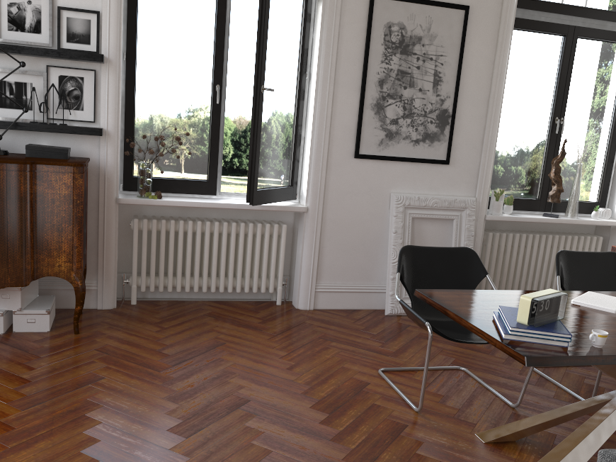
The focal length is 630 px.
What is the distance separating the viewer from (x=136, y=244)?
5106 millimetres

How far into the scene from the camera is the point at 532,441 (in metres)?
3.38

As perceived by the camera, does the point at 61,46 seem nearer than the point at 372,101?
Yes

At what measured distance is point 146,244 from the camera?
514 centimetres

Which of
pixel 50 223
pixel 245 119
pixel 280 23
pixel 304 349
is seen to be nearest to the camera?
pixel 50 223

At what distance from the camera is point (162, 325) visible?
15.5ft

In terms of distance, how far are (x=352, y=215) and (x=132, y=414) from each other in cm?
278

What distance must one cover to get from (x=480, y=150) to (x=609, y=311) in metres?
2.65

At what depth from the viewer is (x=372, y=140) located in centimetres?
537

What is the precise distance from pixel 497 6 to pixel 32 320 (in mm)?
4503

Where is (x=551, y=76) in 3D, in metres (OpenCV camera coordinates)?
(2.30, -1.46, 6.06)

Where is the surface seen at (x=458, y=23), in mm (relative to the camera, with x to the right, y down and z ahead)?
(1263, -1738, 5393)

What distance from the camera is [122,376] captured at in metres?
3.74

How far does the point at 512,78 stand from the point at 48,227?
168 inches

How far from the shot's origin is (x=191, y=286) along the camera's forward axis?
537 centimetres

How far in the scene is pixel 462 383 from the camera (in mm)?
4112

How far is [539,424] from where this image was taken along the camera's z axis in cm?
331

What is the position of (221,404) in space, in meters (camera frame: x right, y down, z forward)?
(-0.48, 0.98, 3.48)

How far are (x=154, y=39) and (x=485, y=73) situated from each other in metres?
2.82

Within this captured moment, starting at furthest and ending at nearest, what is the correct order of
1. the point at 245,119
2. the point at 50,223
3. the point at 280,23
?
the point at 245,119
the point at 280,23
the point at 50,223

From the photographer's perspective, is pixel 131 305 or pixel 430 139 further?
pixel 430 139

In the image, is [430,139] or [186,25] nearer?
[186,25]

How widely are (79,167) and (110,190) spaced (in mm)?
667
